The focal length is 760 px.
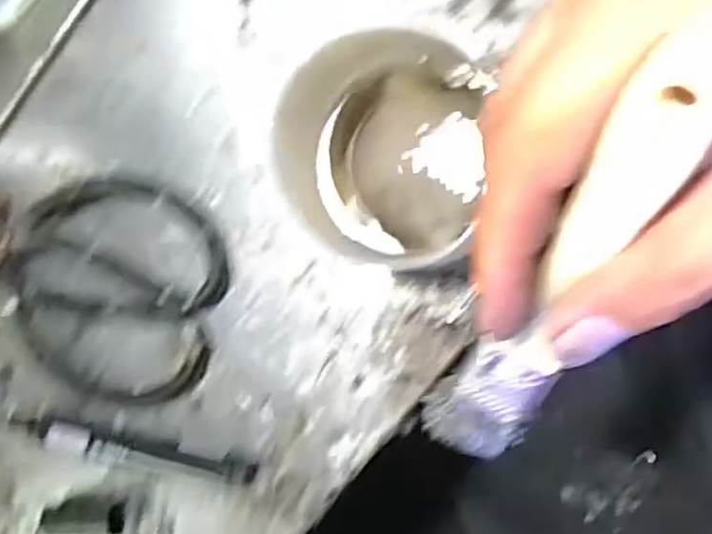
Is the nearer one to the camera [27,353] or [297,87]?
[297,87]

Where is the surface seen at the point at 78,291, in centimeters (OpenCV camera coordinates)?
(-12.8, 1.2, 37.2)

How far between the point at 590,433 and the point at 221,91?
1.079 ft

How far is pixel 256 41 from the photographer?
0.357 m

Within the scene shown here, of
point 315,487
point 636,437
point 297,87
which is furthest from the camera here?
point 636,437

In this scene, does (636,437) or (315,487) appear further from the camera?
(636,437)

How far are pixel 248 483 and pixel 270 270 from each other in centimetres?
9.8

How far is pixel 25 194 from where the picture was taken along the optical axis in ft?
1.250

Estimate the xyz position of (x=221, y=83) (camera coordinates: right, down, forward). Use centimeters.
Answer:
(-6.1, -8.4, 36.0)

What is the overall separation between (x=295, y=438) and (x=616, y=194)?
0.772ft

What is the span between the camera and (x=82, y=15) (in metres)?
0.384

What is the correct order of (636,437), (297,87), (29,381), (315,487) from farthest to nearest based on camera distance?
(636,437) → (29,381) → (315,487) → (297,87)

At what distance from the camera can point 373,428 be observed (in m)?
0.349

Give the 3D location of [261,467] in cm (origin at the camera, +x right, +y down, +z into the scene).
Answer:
(-4.2, 9.3, 35.9)

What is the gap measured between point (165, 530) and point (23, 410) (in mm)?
91

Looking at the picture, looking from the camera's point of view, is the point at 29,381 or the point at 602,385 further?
the point at 602,385

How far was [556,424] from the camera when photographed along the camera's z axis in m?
0.517

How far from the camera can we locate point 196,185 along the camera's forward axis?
0.363 m

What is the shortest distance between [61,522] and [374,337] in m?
0.180

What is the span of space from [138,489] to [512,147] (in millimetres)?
292

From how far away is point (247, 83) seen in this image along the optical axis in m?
0.357

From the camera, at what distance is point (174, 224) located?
365 millimetres

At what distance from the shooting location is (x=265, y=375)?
359 millimetres
